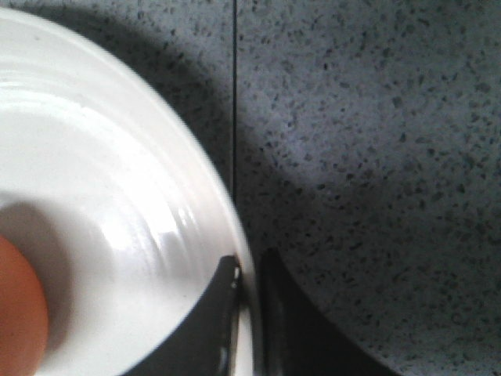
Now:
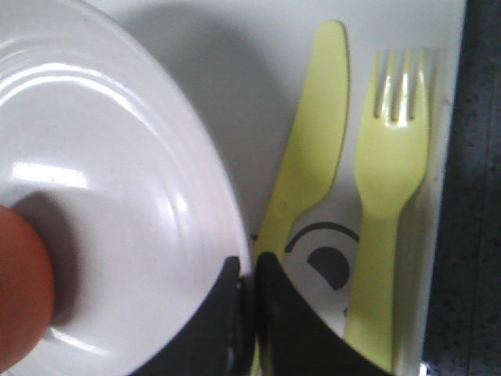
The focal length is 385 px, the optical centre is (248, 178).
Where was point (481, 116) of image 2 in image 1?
out of view
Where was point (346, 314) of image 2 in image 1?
out of view
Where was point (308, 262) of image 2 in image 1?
out of view
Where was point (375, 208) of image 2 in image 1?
out of view
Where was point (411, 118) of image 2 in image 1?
out of view
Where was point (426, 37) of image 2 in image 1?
out of view
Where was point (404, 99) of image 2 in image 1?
out of view
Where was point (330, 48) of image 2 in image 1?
out of view
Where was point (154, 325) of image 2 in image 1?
out of view
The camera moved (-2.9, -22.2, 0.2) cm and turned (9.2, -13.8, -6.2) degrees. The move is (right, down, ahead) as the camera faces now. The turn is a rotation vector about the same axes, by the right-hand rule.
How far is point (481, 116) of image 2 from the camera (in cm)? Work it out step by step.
In image 1: out of view, so can't triangulate
Estimated depth ~ 14.0 cm
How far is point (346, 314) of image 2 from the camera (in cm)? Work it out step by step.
In image 1: out of view, so can't triangulate
Estimated depth ~ 14.4 cm
